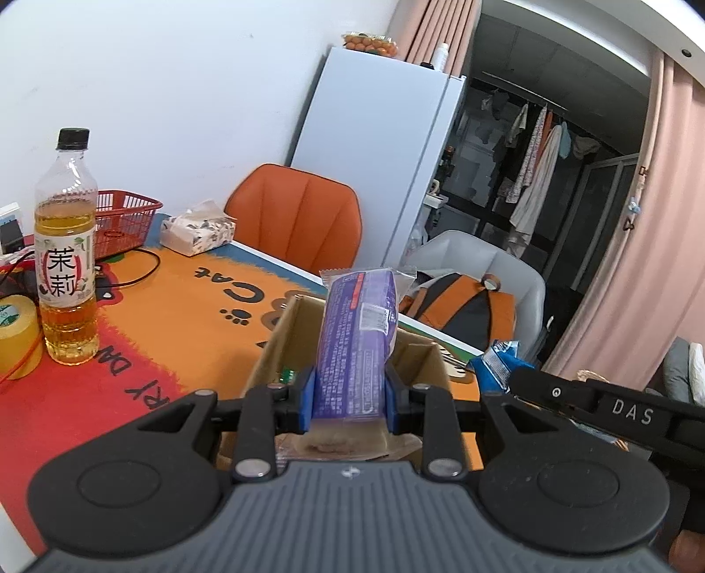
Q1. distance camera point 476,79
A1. I'd estimate 240.2 centimeters.

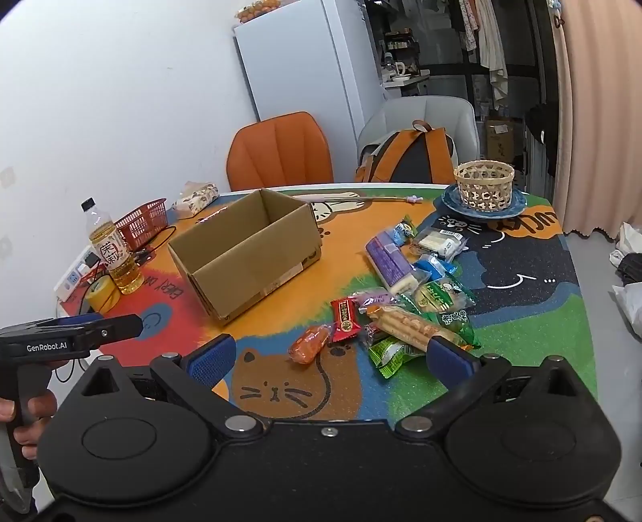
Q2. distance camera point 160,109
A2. I'd estimate 88.6 centimeters.

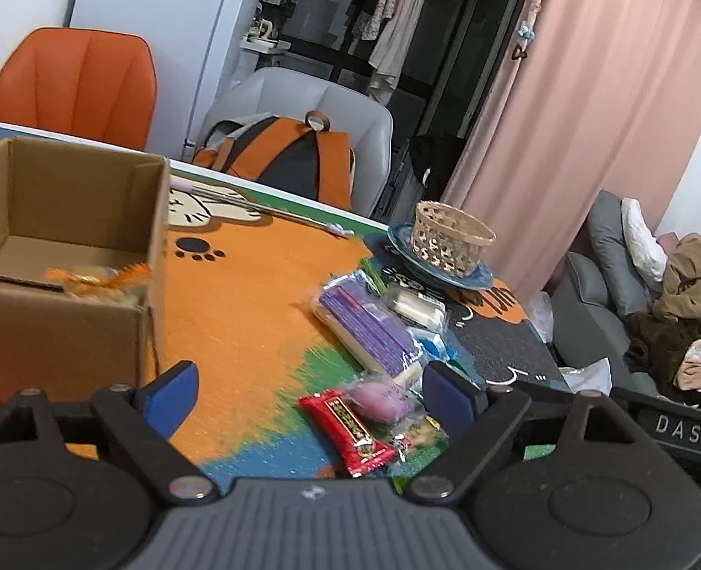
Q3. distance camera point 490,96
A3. I'd estimate 151.2 centimeters.

